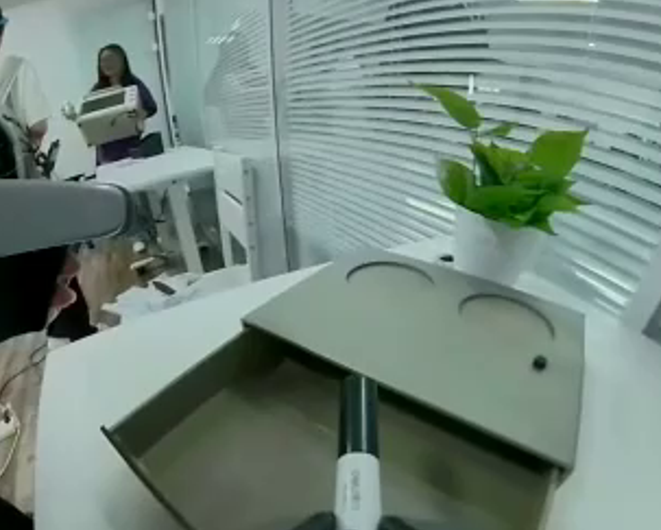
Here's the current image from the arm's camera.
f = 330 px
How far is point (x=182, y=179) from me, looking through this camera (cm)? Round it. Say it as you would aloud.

one hundred eighteen centimetres

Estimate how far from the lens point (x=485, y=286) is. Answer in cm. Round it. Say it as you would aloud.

twenty-eight centimetres

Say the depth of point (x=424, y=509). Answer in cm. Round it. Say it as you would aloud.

fourteen centimetres

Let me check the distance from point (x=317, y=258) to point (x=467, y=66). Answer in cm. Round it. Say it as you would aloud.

seventy-one centimetres

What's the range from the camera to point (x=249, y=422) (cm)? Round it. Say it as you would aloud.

twenty-one centimetres

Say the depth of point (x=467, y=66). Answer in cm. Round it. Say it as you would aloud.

forty-eight centimetres

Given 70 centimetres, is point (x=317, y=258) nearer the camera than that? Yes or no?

no

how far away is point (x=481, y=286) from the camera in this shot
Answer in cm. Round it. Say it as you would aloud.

twenty-eight centimetres

